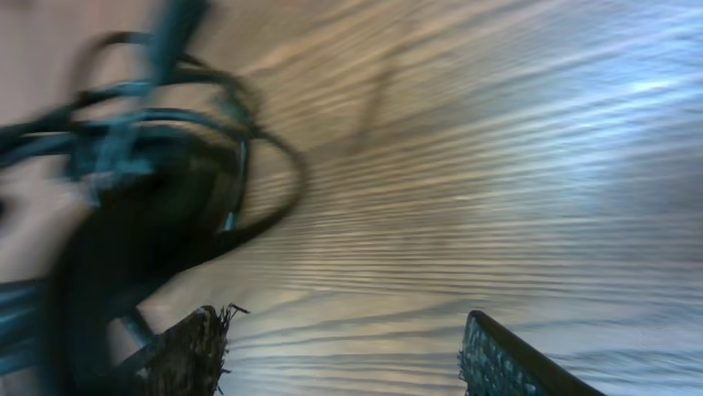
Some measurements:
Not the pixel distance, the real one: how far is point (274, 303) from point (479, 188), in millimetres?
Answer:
173 mm
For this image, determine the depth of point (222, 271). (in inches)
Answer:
12.0 in
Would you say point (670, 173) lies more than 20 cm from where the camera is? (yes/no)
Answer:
no
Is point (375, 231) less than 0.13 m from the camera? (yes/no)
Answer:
no
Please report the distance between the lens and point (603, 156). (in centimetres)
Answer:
12.7 cm
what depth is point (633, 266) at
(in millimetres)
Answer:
124 mm
